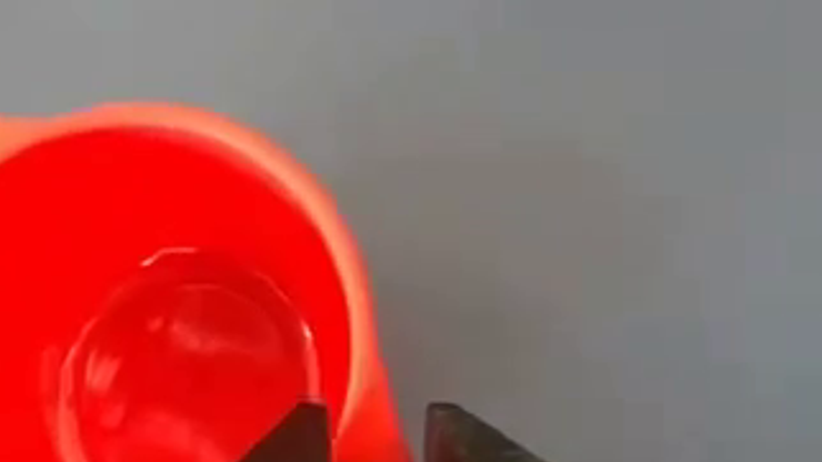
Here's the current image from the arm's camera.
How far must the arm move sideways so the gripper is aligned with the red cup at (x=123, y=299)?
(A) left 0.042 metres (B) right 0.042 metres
A
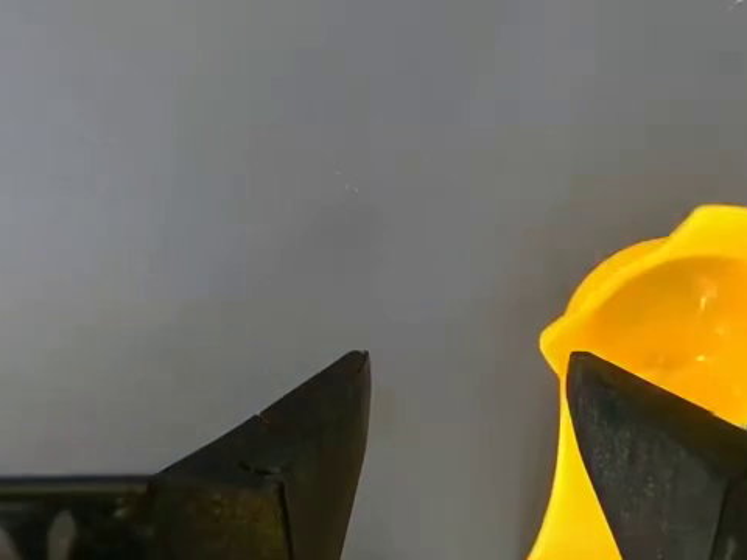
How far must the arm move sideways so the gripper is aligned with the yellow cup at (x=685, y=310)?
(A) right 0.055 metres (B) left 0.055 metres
A
